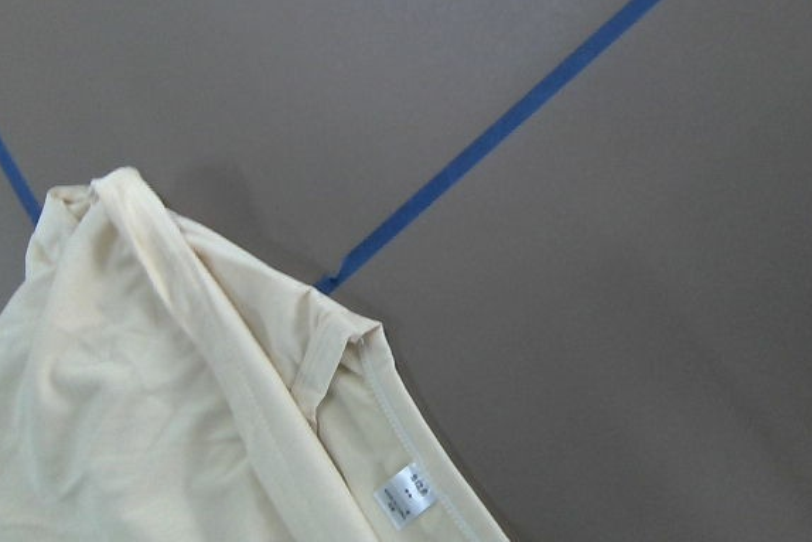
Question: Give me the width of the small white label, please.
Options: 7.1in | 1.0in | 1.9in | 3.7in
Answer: 1.0in

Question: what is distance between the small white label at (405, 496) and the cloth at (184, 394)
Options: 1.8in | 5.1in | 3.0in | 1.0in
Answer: 5.1in

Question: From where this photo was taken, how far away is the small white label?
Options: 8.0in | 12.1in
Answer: 12.1in

